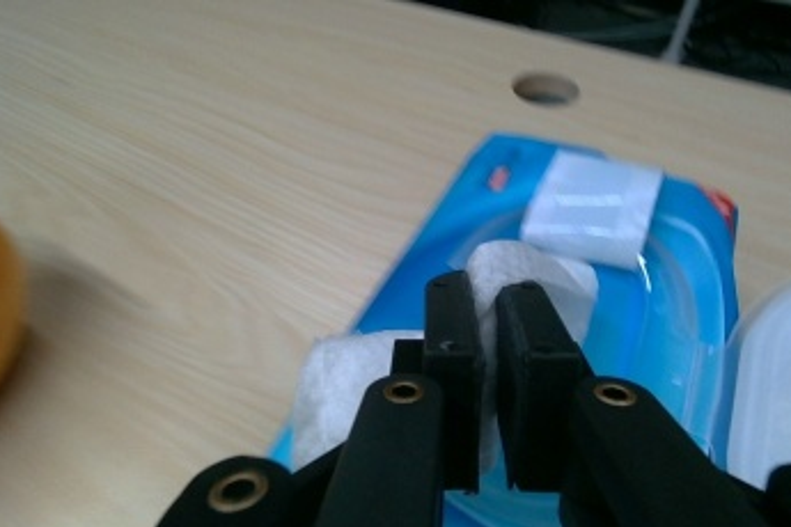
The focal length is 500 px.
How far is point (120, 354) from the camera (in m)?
0.22
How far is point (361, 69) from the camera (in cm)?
39.0
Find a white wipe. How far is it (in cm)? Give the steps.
Pixel: (590, 205)
Edges: (535, 193), (650, 222)
Size in pixels = sqrt((650 - 535)^2 + (222 - 193)^2) = 119 px
Real size ≈ 3.9 cm
Depth = focal length * real size / size in pixels = 500 * 3.9 / 119 = 16.4 cm
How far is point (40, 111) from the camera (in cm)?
35.6
